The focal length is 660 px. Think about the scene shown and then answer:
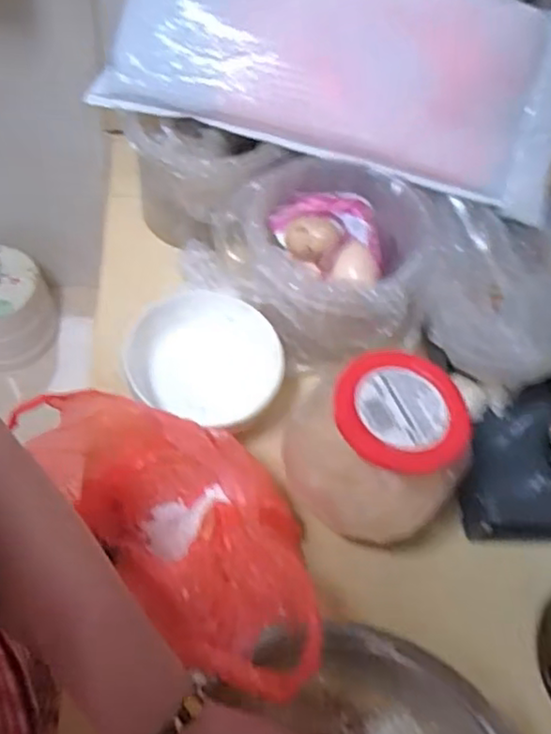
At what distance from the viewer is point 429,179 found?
693 mm

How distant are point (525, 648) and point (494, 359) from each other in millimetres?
247

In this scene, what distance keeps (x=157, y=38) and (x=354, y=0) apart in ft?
0.646

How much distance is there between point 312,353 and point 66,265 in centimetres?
106.5

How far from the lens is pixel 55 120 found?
1203 mm

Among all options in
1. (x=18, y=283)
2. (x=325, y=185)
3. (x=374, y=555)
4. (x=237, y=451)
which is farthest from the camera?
(x=18, y=283)

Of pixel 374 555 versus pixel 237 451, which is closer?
pixel 237 451

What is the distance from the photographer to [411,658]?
49.3cm

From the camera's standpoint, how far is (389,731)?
1.728ft

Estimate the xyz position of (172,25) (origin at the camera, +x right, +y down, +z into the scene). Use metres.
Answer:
(-0.103, -0.336, 0.627)

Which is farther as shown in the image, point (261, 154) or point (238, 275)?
point (261, 154)

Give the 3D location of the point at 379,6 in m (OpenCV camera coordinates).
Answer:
(0.098, -0.355, 0.657)

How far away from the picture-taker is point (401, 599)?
2.033 feet

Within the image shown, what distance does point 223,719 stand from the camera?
0.396 metres

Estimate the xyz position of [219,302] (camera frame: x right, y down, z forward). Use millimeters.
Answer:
(-60, -67, 669)

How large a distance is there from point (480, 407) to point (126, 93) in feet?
1.561

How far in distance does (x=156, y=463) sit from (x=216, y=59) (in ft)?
1.300

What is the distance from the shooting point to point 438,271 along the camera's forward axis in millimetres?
634

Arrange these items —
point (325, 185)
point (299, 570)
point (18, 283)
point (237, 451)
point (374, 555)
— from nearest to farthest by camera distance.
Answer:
point (299, 570), point (237, 451), point (374, 555), point (325, 185), point (18, 283)

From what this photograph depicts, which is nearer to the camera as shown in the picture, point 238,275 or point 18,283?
point 238,275

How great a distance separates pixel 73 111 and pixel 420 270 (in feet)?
2.773

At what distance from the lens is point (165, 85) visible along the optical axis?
2.135 ft

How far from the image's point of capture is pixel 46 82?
1.132 meters
